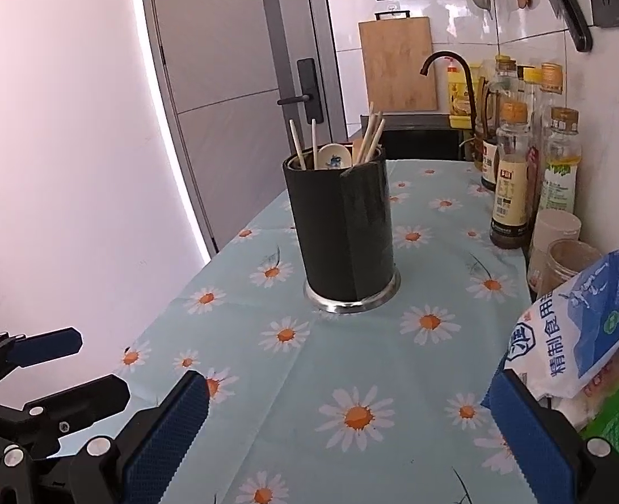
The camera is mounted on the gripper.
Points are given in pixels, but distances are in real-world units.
Calculate the distance from the spot at (417, 40) to the spot at (117, 230).
about 1.497 metres
From the camera's viewpoint, is the spot at (293, 166) closer in than the spot at (117, 230)?
yes
What's the distance between the spot at (577, 303) and the spot at (293, 166)?
about 0.306 metres
